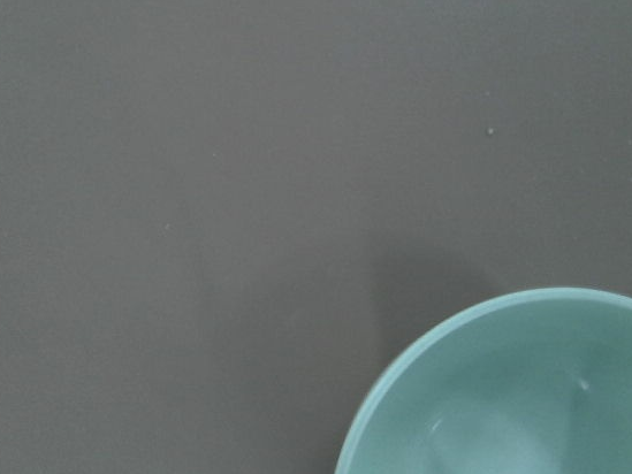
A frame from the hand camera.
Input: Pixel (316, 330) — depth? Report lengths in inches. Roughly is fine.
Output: 8 inches
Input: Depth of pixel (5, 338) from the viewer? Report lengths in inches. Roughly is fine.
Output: 8 inches
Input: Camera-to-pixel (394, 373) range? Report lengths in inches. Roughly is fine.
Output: 7 inches
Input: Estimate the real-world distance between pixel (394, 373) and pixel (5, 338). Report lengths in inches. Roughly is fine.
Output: 6 inches
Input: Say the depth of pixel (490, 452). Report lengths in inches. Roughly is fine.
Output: 8 inches
